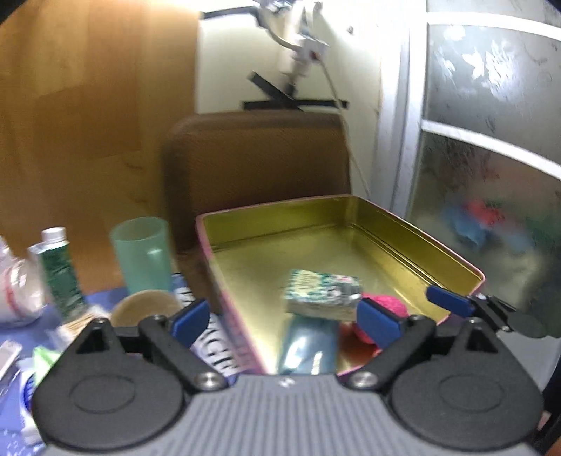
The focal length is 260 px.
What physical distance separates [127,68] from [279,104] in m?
0.270

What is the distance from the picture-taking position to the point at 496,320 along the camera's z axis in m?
0.151

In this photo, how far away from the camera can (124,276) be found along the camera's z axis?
319mm

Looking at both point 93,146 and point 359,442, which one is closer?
point 359,442

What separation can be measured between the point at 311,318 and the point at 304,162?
309 mm

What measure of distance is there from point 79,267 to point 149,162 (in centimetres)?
22.3

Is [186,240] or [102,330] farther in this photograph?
[186,240]

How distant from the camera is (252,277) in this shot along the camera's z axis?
37.4 cm

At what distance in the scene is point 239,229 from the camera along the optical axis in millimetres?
434

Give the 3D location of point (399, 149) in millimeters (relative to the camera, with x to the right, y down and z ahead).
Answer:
(275, -222, 566)

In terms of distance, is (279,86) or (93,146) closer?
(93,146)

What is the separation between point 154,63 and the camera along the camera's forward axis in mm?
285

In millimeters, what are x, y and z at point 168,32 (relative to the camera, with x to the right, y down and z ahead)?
(-180, -316, 268)

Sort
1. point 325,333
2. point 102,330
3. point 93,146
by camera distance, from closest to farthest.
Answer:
1. point 102,330
2. point 325,333
3. point 93,146

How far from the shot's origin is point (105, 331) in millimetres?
78

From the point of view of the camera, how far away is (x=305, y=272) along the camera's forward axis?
28.7 centimetres

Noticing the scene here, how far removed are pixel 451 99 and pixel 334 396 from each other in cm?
60.8

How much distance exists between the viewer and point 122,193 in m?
0.354

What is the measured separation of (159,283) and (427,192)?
0.588 m

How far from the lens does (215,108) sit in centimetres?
37.5

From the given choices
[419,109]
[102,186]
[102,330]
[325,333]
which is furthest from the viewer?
[419,109]

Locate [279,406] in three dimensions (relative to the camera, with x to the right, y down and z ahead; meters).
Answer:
(-0.001, 0.039, 0.052)

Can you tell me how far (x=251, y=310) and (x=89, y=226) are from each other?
0.307m
